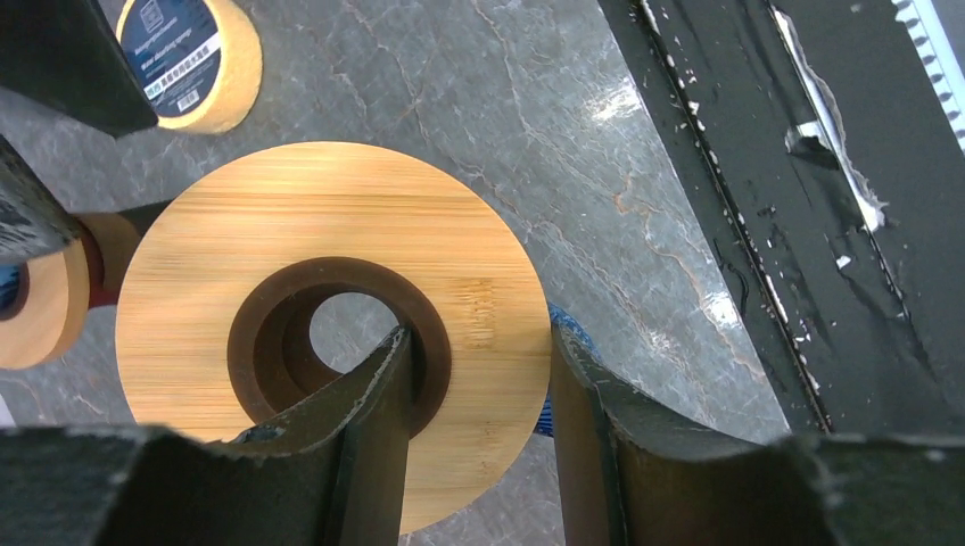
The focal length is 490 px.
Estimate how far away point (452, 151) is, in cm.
34.8
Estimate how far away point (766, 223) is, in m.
0.298
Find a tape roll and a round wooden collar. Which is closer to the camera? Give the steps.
Tape roll: pixel (41, 323), depth ≈ 28.1 cm
Round wooden collar: pixel (339, 204), depth ≈ 12.7 cm
Compare the depths: 12.7 < 28.1
Closer to the camera: round wooden collar
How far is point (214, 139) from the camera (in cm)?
40.3
